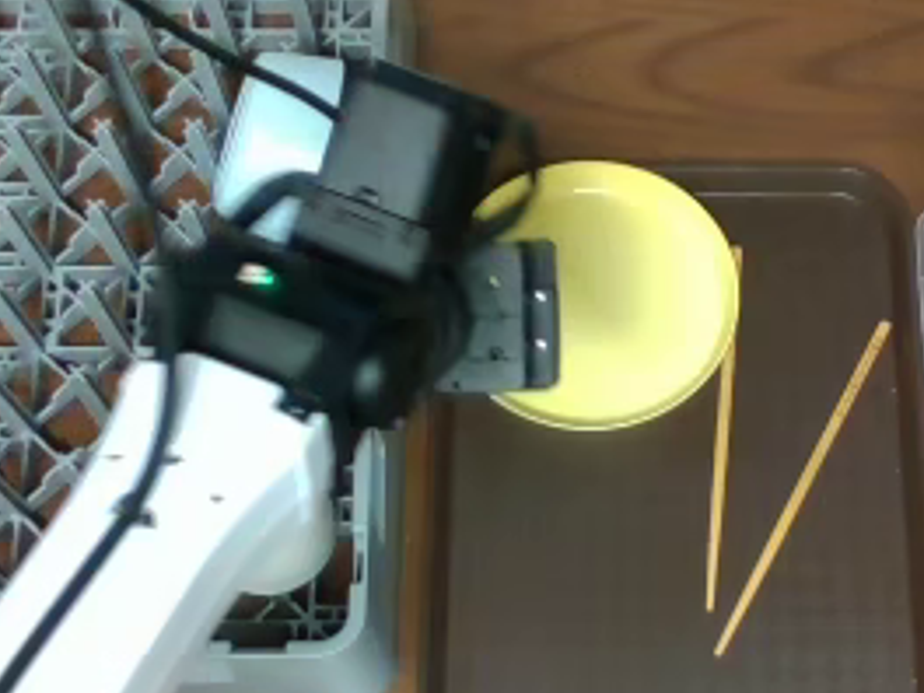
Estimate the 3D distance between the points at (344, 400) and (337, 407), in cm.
0.6
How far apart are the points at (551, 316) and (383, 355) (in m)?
0.191
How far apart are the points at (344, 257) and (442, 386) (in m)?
0.137
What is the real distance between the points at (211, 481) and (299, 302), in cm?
7.0
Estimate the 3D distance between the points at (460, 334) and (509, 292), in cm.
3.6
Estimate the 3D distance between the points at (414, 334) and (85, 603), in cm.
14.8
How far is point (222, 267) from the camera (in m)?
0.519
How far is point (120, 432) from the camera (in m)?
0.487
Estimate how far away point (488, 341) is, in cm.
68.7
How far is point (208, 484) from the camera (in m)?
0.480
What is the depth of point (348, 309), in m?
0.514
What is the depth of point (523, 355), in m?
0.685
